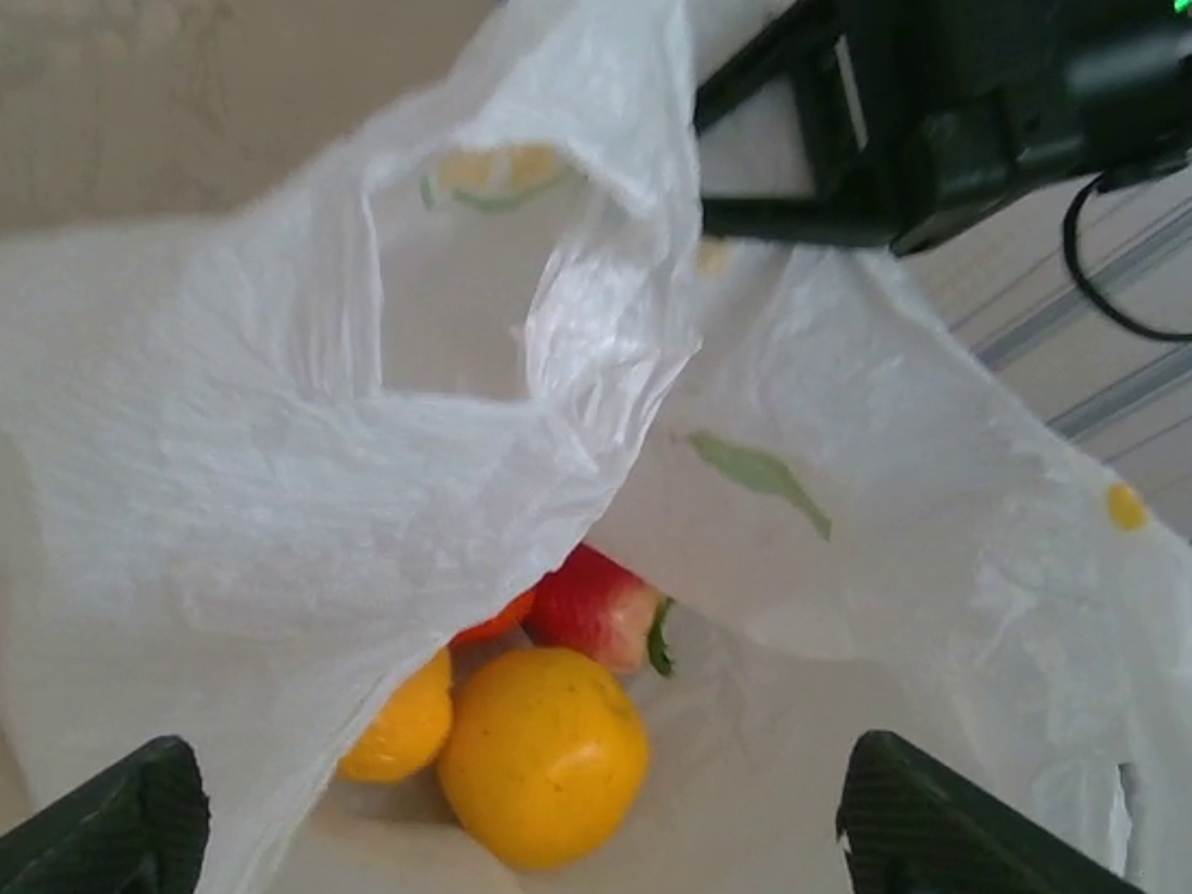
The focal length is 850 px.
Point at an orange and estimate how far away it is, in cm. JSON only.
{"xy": [546, 758], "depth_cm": 28.8}
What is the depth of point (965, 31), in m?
0.183
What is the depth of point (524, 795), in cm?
28.7
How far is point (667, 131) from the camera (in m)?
0.167
